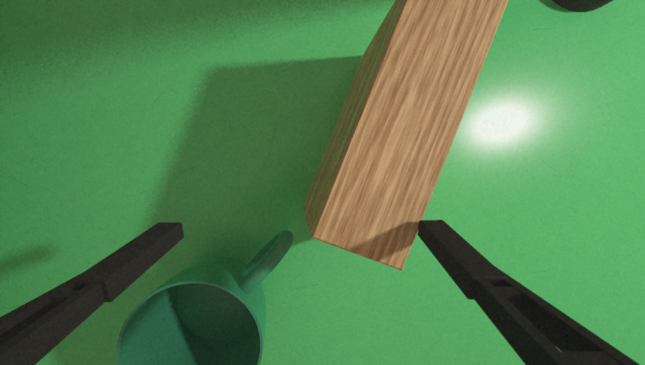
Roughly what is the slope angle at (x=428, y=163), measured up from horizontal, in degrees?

0

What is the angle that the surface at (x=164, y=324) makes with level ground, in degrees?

82

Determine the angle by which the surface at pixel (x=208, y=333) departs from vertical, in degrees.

90

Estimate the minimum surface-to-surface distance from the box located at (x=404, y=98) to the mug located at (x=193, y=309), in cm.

1.5

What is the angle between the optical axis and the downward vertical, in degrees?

7

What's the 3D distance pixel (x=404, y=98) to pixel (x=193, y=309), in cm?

20.6

